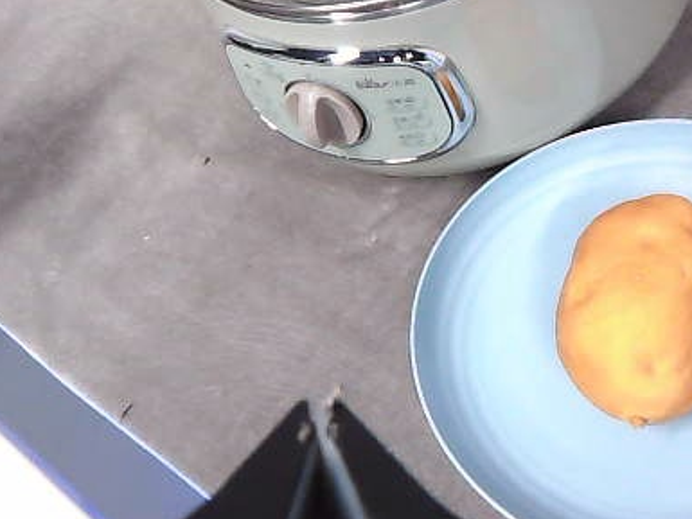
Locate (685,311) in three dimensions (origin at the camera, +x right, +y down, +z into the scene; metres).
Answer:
(0.125, 0.019, 0.305)

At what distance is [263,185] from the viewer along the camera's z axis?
0.471 m

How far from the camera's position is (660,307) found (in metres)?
0.304

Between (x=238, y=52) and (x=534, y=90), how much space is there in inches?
5.33

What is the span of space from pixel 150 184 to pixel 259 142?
75 millimetres

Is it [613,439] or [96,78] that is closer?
[613,439]

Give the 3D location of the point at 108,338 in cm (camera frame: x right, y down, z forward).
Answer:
(-13.5, 4.5, 45.7)

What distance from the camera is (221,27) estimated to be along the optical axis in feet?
1.217

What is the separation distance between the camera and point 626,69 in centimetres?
37.8

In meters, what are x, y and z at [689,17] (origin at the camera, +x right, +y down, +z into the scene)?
(0.177, -0.126, 0.428)

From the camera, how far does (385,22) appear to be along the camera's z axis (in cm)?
32.1

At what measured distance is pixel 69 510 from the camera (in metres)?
0.423

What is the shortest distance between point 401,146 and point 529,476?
15.6cm

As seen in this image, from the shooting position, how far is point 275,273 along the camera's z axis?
0.441 meters

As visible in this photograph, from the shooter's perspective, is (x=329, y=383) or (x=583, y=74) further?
(x=329, y=383)

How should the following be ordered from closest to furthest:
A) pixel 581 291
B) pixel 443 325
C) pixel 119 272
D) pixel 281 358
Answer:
pixel 581 291, pixel 443 325, pixel 281 358, pixel 119 272

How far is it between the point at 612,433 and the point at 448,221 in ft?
0.439

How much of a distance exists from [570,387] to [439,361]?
0.190ft

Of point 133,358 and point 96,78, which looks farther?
point 96,78

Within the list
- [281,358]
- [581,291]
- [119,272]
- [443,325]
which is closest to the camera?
[581,291]

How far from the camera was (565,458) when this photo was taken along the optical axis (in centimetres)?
34.4

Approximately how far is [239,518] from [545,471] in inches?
10.93

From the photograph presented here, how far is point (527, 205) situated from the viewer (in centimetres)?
39.6
